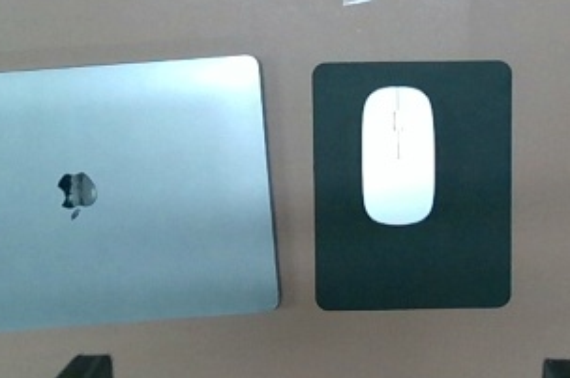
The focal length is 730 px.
Query: If someone named the wrong side of the mouse for the laptop from the camera's view, which side would the error say: right or left?
Result: right
Query: Suppose a robot labels objects in order along a horizontal pass, and the mouse gets a later label than the laptop. Did it start at the left or right?
Result: left
Query: Would a sticker reading 'bigger of the pair' be misplaced if it went on the mouse rather than the laptop?
Result: yes
Query: Someone mistakenly called the bigger of these two the smaller one. Which did they call smaller, the mouse or the laptop?
Result: the laptop
